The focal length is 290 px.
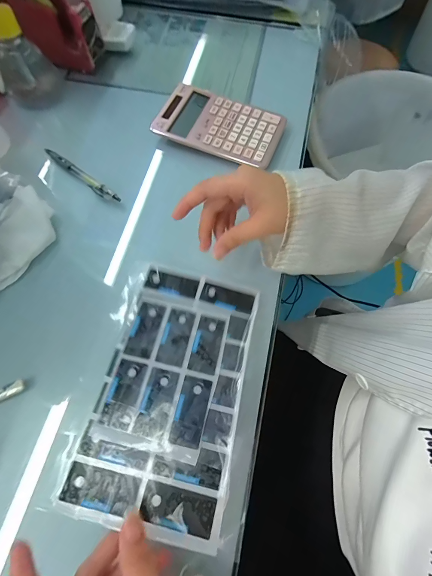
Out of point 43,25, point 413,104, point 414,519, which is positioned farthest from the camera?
point 413,104

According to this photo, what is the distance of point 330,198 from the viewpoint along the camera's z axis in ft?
0.890

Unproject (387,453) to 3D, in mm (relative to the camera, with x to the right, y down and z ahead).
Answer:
(154, 149, 259)

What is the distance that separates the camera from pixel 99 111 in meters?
0.496

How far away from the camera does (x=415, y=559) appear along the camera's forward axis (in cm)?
20.1

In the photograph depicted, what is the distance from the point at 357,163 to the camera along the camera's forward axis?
3.247 feet

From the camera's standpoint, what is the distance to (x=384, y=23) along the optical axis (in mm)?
1450

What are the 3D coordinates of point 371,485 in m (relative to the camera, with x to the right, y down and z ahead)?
(0.144, 0.183, 0.267)

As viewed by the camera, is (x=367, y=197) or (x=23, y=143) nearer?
(x=367, y=197)

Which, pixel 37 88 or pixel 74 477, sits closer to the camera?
pixel 74 477

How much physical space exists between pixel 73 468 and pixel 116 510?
4.9 cm

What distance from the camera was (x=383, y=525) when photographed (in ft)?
0.773

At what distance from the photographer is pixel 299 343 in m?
0.448

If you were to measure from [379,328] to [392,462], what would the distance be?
0.421 feet

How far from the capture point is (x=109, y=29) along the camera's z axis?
48.1 centimetres

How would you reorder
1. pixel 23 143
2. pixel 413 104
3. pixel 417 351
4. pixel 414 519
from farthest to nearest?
1. pixel 413 104
2. pixel 23 143
3. pixel 417 351
4. pixel 414 519

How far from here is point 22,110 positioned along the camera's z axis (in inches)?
18.61

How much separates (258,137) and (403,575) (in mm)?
472

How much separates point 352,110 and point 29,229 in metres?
0.870

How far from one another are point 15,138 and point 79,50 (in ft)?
0.576

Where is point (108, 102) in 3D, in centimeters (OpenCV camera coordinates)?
(-18.2, -31.5, 48.8)

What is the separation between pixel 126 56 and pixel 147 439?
601mm

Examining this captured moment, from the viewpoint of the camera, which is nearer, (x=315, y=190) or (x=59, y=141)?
(x=315, y=190)
